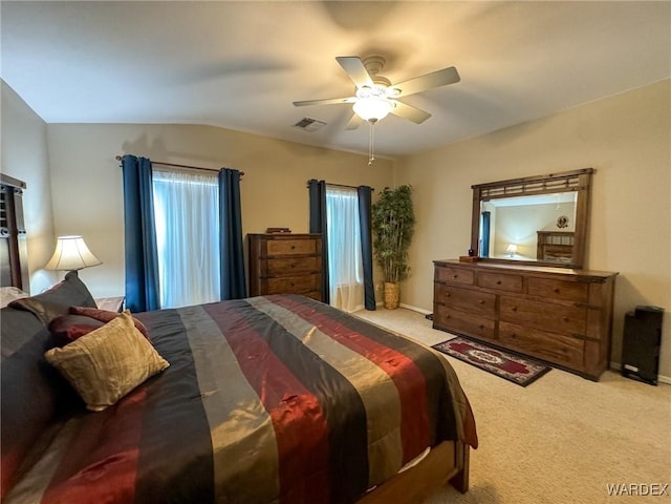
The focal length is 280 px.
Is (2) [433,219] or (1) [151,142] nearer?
(1) [151,142]

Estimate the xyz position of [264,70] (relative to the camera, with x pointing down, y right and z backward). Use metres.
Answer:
(-1.38, -0.54, -2.16)

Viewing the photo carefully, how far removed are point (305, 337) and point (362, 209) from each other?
317 centimetres

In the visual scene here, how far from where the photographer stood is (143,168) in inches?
115

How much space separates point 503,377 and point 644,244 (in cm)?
175

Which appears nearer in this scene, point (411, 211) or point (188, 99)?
point (188, 99)

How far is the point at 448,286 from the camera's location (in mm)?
3584

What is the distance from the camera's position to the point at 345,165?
4.42 m

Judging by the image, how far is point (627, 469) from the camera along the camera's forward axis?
5.23 ft

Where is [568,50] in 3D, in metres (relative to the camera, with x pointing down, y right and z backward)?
(-1.39, 1.61, -1.96)

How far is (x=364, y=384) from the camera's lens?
118 cm

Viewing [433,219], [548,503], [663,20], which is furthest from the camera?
[433,219]

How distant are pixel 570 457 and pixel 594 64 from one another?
273 cm

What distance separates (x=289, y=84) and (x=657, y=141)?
322cm

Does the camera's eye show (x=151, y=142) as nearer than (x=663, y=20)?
No

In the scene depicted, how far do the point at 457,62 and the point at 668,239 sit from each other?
238 centimetres

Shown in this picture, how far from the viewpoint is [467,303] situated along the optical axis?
338 cm

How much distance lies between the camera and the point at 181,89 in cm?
242

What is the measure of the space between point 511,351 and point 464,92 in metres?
2.62

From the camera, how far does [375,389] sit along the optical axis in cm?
118

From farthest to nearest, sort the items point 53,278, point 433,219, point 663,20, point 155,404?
point 433,219 → point 53,278 → point 663,20 → point 155,404

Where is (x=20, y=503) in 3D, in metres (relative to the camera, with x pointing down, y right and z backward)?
(0.59, -0.74, -0.66)

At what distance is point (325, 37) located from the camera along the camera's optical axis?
1799mm
